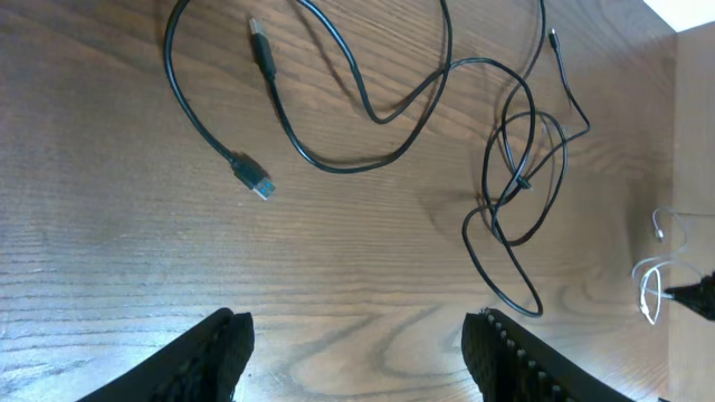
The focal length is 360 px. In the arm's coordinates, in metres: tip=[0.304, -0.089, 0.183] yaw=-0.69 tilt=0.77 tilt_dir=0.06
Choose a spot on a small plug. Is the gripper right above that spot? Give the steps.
Small plug: at (251, 174)
Where the gripper would land: (198, 255)
Error right in the picture ≈ 0.031 m
Error up in the picture ≈ 0.058 m
Picture right, in the arm's axes = (cos(yaw), sin(yaw)) = (cos(-0.69), sin(-0.69)) = (0.771, -0.637)
Picture up, in the arm's axes = (-sin(yaw), cos(yaw)) = (0.637, 0.771)
Move = error right · picture right + error up · picture up = 0.031 · (0.771, -0.637) + 0.058 · (0.637, 0.771) = (0.061, 0.025) m
New position = tip + move = (0.304, -0.089) + (0.061, 0.025) = (0.365, -0.064) m
Distance to move = √(0.061² + 0.025²) = 0.066 m
Lined up (within 0.02 m)? 0.066 ≥ 0.02, so no
